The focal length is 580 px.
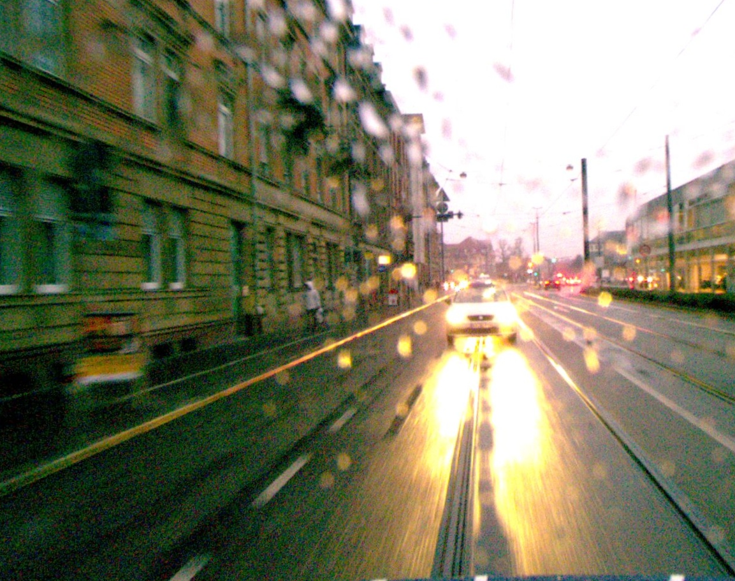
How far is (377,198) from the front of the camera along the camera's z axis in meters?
38.2

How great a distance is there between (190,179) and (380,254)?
24.3 metres

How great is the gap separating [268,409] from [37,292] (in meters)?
4.41

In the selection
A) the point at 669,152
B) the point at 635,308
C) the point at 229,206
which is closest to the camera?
the point at 229,206

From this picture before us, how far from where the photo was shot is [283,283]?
68.0ft

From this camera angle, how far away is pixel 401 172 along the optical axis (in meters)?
48.9

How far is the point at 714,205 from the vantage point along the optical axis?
29.5 m

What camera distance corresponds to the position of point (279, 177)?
68.1 feet

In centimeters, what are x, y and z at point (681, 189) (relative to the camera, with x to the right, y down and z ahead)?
(2055, -660, 3448)

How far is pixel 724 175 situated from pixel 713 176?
4.71 ft

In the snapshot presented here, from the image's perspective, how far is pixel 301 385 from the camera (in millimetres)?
10519

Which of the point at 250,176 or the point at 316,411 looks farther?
the point at 250,176

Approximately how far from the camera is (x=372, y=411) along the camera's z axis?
7833 millimetres

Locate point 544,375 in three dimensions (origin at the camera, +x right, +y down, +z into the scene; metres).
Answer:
(3.03, 1.45, 9.40)

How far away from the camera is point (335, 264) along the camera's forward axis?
27.8m

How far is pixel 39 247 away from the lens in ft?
36.1

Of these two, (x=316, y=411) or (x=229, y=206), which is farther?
(x=229, y=206)

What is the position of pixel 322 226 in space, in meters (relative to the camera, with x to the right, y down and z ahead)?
(-1.60, -2.68, 25.38)

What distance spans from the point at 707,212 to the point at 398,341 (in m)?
24.2

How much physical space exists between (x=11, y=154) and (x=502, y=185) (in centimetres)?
1813

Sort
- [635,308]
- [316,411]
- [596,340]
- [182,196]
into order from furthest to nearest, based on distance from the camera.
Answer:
[635,308], [182,196], [596,340], [316,411]

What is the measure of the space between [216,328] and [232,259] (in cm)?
247

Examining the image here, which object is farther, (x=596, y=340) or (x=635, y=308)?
(x=635, y=308)
